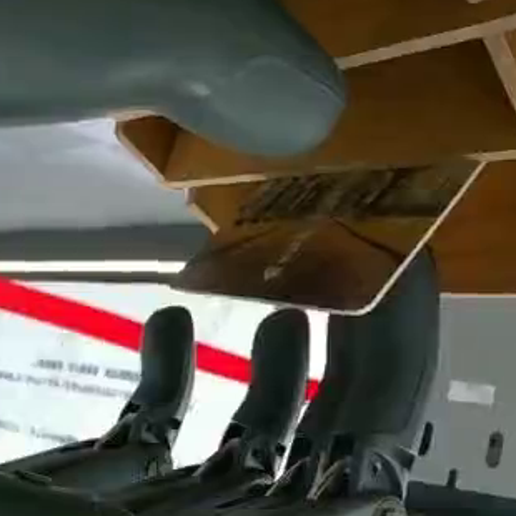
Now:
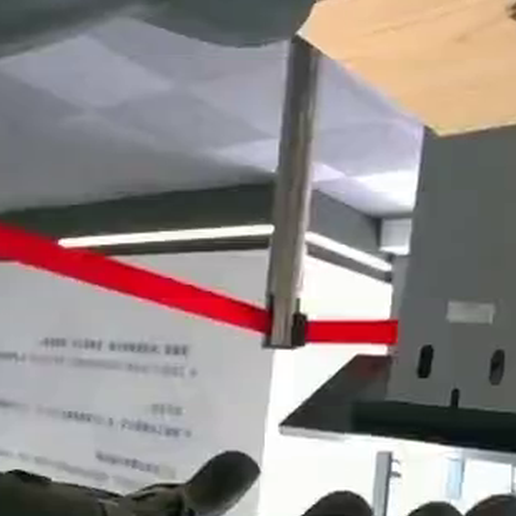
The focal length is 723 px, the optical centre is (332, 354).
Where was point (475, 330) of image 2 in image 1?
[475, 410]
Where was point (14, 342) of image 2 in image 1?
[9, 361]
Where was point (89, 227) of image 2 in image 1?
[92, 251]
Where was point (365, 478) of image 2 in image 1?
out of view
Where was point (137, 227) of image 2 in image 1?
[140, 255]
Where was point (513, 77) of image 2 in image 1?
out of view
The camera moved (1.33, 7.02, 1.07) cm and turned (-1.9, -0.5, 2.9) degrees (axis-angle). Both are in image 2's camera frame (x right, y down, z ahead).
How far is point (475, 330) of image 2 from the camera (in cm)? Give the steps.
Same point in image 1: (475, 410)
Lens distortion: small
Corrected for the turn = (475, 410) rotated by (1.9, 0.5, -2.9) degrees = (483, 379)
Parallax in y = 379 - 330 = 49 px
Pixels from centre = 379 - 354 = 25 px
Depth = (focal length × move down - pixels from centre × move ahead) / parallax = (723 × 7.02 - 25 × 1.07) / 49 = (5075.46 - 26.75) / 49 = 5048.71 / 49 = 103.0 cm
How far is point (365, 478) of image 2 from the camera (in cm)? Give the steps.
Same point in image 1: out of view, so can't triangulate
Depth ≈ 407.4 cm
